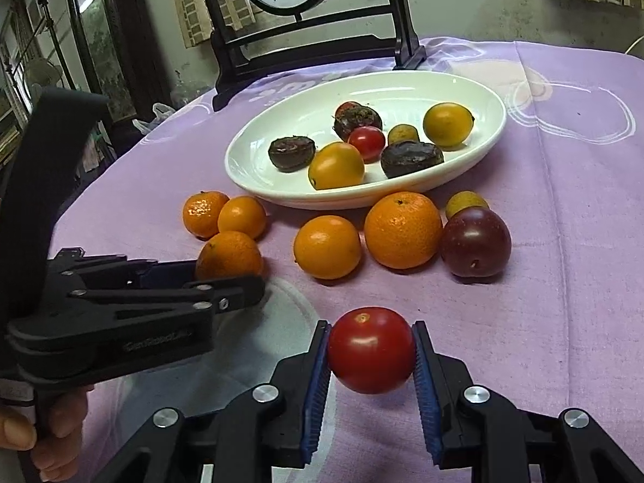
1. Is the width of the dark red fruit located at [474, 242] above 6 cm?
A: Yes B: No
B
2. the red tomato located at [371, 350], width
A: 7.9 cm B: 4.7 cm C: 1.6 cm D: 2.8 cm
D
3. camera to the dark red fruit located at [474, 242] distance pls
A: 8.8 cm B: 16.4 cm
B
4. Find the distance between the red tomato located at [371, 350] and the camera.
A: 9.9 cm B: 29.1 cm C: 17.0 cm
A
